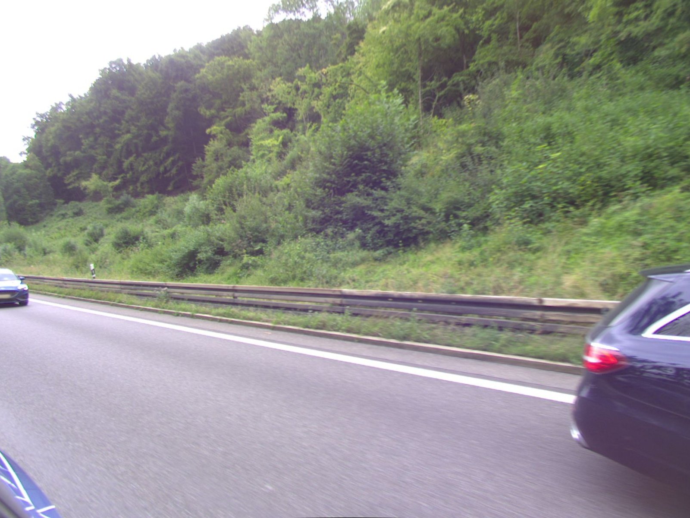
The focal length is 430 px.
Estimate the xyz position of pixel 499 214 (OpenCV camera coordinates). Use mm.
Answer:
(4143, -1145, 11438)

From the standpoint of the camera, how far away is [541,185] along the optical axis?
1001cm

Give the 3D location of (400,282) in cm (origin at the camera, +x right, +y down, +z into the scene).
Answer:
(134, 54, 1029)

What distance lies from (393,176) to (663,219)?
8.65 metres

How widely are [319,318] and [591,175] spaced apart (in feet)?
23.0

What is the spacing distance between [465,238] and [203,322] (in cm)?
704

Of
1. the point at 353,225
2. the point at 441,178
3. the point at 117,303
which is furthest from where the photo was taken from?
the point at 117,303

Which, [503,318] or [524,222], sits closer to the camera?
[503,318]

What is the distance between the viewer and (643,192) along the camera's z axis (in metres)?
8.89

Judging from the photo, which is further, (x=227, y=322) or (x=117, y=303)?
(x=117, y=303)

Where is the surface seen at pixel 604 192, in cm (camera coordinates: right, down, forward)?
(585, -145, 959)

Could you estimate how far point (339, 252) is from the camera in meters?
13.4

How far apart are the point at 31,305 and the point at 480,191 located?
17424mm

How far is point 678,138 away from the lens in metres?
9.06

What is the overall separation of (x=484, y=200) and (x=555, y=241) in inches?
112

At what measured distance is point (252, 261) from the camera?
53.9 ft

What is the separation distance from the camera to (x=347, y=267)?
12.4 metres

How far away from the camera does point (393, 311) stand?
26.0ft

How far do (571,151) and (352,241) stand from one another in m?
6.79

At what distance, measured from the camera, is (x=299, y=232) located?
16700mm

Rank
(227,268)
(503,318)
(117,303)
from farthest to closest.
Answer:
(227,268)
(117,303)
(503,318)

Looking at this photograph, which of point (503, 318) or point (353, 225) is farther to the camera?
point (353, 225)

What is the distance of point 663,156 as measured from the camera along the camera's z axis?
8690 millimetres
